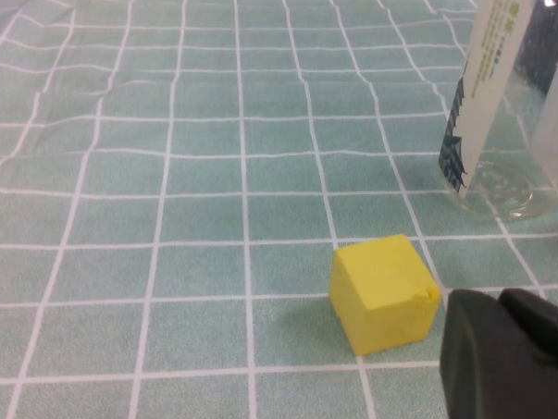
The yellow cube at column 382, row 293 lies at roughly 23 centimetres from the camera.
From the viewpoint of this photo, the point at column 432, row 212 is 32 centimetres away.
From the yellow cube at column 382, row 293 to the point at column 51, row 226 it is 18 centimetres.
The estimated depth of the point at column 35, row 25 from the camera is 48 centimetres.
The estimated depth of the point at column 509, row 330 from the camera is 9 centimetres.
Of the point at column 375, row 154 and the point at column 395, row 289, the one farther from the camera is the point at column 375, row 154.
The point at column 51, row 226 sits 30 centimetres from the camera.
